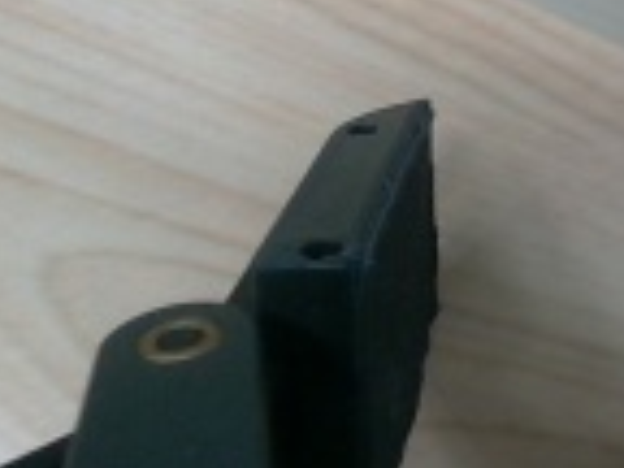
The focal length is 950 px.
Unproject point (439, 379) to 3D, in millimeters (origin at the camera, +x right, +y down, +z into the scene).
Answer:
(14, 16, 106)

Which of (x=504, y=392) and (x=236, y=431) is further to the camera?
(x=504, y=392)

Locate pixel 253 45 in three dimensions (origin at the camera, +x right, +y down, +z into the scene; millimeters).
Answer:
(-7, -25, 130)

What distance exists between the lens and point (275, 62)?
0.419ft

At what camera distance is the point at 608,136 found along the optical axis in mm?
113

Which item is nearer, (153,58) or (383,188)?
(383,188)

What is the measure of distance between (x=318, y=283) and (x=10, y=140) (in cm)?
7.6

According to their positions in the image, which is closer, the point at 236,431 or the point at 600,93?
the point at 236,431

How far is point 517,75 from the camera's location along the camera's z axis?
119 mm

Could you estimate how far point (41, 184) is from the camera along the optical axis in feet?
0.420

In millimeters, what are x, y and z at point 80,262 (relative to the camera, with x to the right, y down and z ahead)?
(-26, 3, 122)

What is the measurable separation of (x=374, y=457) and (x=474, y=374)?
3.5 cm

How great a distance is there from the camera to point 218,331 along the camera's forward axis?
69mm

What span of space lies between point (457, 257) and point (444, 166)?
0.040ft

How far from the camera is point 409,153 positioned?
8.5 centimetres

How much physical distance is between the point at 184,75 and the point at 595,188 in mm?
56

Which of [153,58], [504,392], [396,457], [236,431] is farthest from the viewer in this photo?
[153,58]

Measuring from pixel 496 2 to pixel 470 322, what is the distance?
45mm

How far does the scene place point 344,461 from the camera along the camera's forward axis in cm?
7.3

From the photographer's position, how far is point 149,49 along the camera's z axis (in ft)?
0.436

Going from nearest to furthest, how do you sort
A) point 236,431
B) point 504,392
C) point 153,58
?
point 236,431
point 504,392
point 153,58

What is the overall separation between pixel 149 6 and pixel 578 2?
0.059 metres

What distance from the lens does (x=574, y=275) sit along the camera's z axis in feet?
0.351
